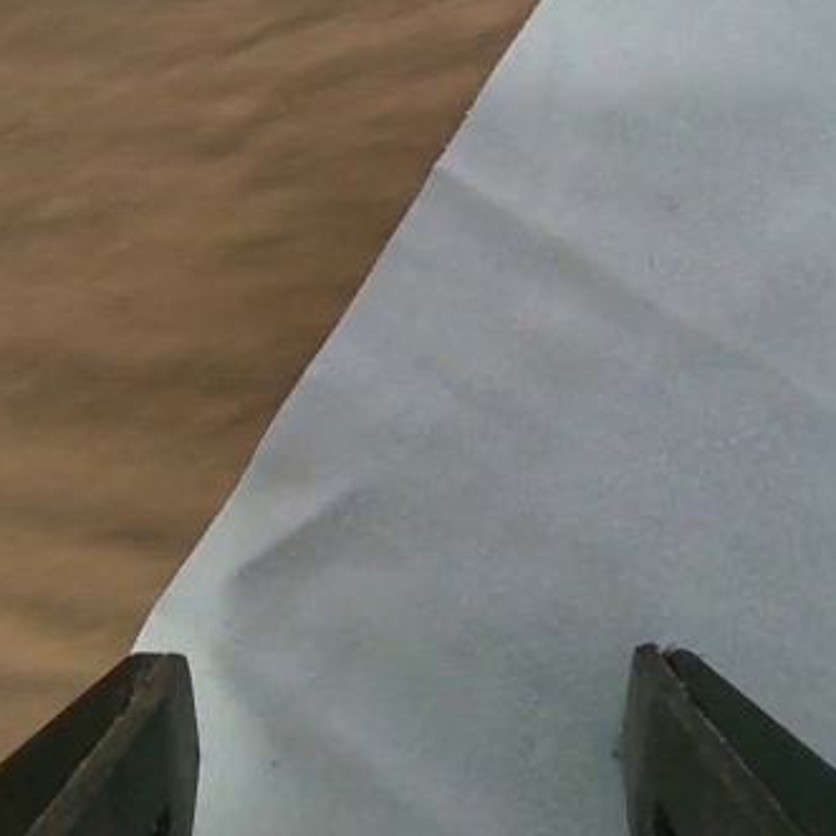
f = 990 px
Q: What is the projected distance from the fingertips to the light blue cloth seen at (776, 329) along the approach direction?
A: Looks like 0.020m.
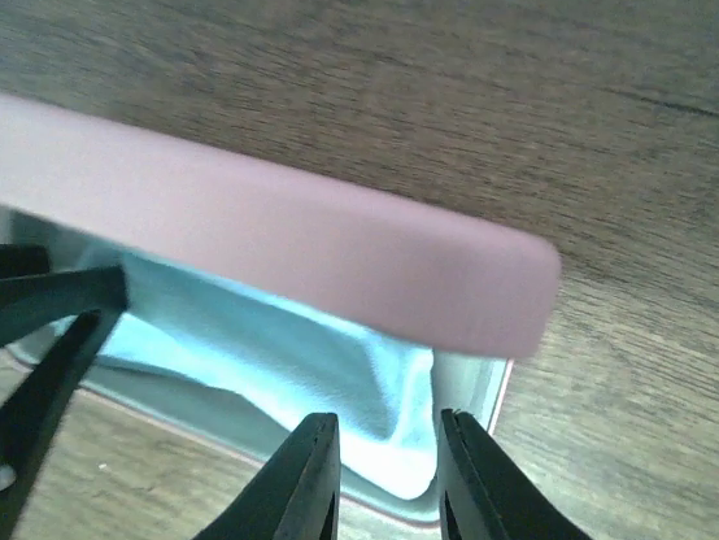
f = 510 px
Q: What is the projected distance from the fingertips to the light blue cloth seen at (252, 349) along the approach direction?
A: Looks like 0.049m.
